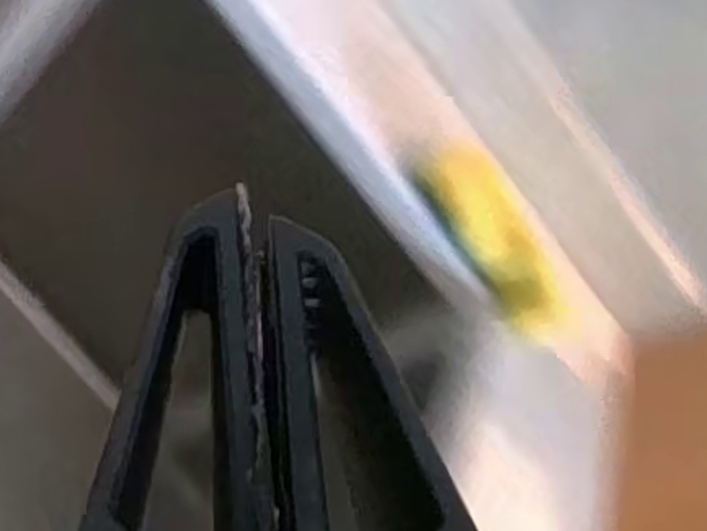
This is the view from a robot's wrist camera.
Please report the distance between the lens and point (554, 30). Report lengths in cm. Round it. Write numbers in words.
Fifty-nine centimetres.

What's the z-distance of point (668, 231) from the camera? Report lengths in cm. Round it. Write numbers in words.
Sixty-five centimetres.

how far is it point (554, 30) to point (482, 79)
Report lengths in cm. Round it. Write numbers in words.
Four centimetres.

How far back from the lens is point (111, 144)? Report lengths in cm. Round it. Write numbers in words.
Fifty-two centimetres.

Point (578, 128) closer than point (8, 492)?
No.

